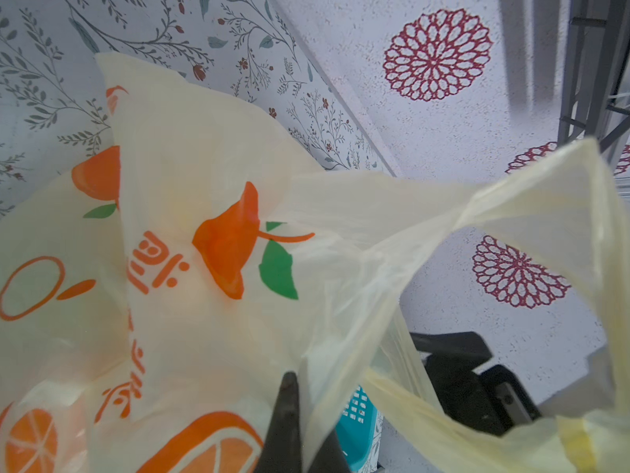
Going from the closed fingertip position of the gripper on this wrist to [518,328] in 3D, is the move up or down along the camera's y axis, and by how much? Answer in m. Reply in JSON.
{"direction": "down", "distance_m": 0.161}

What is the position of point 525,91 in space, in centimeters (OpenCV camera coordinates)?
(37.9, -24.3, 48.2)

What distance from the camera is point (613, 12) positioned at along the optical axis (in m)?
0.264

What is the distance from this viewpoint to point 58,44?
0.213 m

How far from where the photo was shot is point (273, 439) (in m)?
0.067

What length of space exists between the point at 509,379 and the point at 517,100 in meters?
0.525

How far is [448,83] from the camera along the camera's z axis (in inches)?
19.76

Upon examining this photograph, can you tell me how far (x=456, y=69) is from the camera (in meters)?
0.473

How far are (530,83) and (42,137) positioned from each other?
2.198 feet

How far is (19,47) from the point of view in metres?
0.196

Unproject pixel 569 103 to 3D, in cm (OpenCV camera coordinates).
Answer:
(34.4, -16.8, 36.4)

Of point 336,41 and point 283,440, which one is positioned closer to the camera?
point 283,440

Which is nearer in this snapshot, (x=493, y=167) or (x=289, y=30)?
(x=289, y=30)

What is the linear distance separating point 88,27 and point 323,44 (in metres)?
0.361

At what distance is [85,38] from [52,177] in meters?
0.118

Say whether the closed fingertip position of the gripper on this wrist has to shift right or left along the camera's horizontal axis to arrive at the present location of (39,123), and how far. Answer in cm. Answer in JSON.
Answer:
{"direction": "left", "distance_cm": 21.6}

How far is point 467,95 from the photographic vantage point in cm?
51.6

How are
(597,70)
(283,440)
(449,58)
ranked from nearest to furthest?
(283,440), (597,70), (449,58)

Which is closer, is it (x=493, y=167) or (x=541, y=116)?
(x=541, y=116)

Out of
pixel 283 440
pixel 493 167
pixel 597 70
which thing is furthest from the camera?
pixel 493 167

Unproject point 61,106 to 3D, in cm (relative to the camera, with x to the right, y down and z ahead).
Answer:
(-21.0, -10.1, 21.4)

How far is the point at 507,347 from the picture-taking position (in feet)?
2.177

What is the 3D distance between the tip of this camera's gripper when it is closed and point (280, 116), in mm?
375

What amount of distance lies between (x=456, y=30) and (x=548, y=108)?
24.3 centimetres

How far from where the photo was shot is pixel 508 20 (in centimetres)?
39.0

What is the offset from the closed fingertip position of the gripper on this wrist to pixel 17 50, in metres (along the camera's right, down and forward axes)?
(-0.223, -0.183, 0.101)

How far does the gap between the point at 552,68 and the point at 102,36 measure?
61.7cm
